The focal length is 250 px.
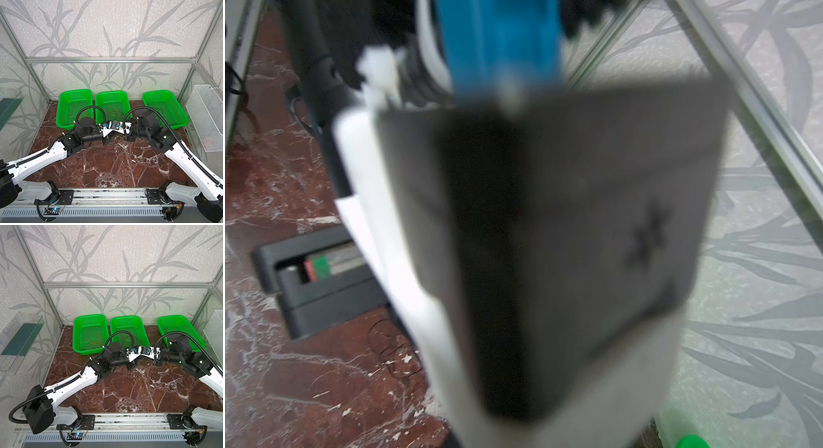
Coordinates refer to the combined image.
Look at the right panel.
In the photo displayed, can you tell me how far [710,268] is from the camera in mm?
521

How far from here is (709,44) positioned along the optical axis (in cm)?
50.4

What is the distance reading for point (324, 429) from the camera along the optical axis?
0.902 feet

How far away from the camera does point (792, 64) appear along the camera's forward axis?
1.445 ft

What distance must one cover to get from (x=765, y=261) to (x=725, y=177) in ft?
0.508

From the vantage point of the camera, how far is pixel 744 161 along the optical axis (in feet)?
1.591

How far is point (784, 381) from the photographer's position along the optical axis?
437mm

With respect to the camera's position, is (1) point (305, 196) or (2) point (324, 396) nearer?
(2) point (324, 396)

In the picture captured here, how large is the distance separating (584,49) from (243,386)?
3.030ft

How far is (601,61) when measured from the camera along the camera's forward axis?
740mm

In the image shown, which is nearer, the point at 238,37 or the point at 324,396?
the point at 324,396

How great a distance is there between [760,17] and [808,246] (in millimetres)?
377

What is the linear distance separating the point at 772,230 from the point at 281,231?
76.0cm

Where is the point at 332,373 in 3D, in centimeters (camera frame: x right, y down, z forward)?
(-23.7, 17.4, 29.7)

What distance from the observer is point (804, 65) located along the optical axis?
0.430 metres

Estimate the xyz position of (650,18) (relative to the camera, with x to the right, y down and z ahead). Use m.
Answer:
(0.300, -0.461, 0.629)

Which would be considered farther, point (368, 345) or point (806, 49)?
point (806, 49)
